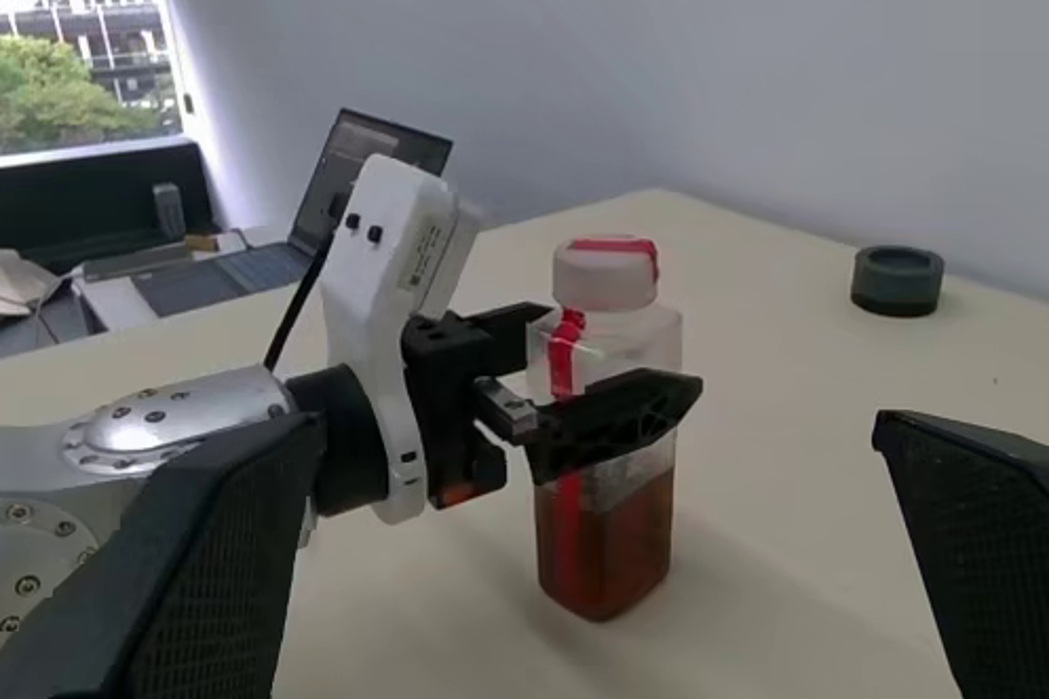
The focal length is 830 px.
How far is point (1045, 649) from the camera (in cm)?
7.1
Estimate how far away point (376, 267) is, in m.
0.253
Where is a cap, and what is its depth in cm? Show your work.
Position in the image: (602, 271)
Endpoints: (554, 273), (657, 273)
Span in the image = 657 - 554 = 103 px
Actual span ≈ 3.6 cm
Distance = focal length × actual span / span in the image = 830 × 3.6 / 103 = 29.0 cm
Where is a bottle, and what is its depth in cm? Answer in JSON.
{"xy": [602, 518], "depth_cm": 32.4}
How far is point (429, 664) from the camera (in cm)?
33.7
